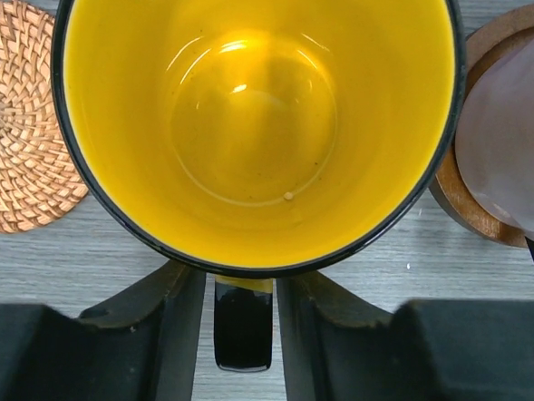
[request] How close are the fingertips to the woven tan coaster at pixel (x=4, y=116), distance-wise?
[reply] 0.125 m.
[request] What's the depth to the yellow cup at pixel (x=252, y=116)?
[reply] 0.147 m.
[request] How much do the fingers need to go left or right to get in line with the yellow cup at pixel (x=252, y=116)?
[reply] 0.006 m to the right.
